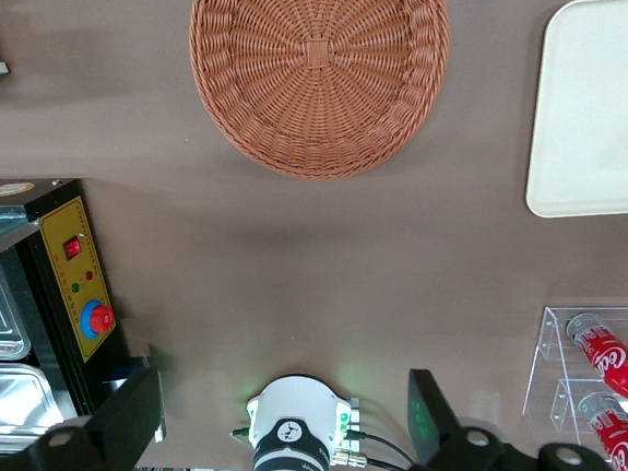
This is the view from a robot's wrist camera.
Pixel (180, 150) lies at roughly 23.3 in from the camera.
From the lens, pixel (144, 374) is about 5.5 in away.
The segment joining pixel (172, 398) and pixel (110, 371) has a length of 5.7 in.
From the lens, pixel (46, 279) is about 21.6 in away.
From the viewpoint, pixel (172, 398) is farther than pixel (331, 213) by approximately 7.0 in.
